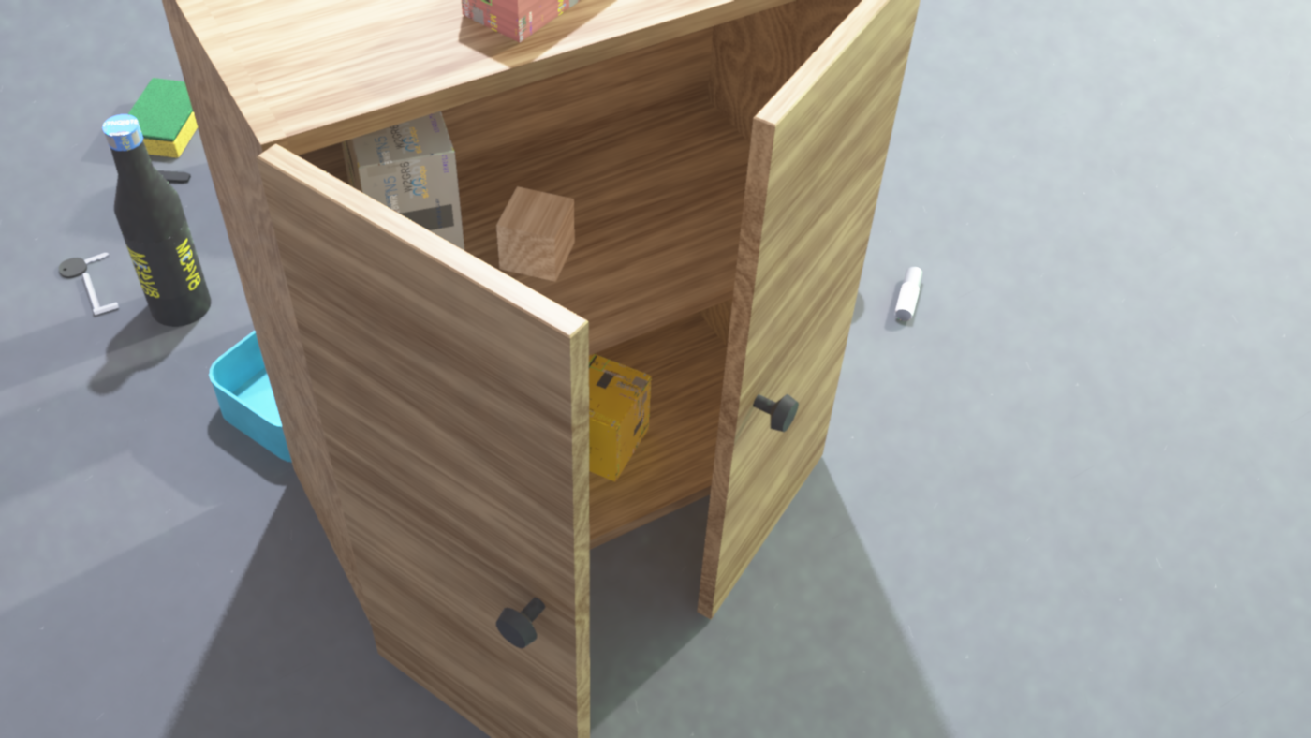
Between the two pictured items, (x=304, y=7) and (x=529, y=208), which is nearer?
(x=304, y=7)

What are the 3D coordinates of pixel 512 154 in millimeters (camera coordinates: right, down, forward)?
(-118, -177, 1089)

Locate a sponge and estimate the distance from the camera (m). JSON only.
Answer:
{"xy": [165, 117], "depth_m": 1.500}

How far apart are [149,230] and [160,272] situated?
5.3 cm

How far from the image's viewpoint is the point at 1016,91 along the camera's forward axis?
64.55 inches

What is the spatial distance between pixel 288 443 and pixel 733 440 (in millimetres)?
445

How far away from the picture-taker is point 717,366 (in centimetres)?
130.0

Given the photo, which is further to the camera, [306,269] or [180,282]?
[180,282]

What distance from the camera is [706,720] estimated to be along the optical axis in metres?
1.066

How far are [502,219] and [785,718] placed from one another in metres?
0.461

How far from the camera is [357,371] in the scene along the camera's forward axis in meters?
0.782

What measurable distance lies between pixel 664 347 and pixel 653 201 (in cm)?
27.0

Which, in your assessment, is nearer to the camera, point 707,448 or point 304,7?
point 304,7

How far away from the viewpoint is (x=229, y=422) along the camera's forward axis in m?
1.249

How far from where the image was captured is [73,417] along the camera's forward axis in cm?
124.8

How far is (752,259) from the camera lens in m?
0.808

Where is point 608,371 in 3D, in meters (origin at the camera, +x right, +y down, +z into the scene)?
(-0.043, 0.002, 1.188)

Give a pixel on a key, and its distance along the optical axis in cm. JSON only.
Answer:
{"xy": [78, 265], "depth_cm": 137.6}

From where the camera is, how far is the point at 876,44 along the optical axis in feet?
2.727
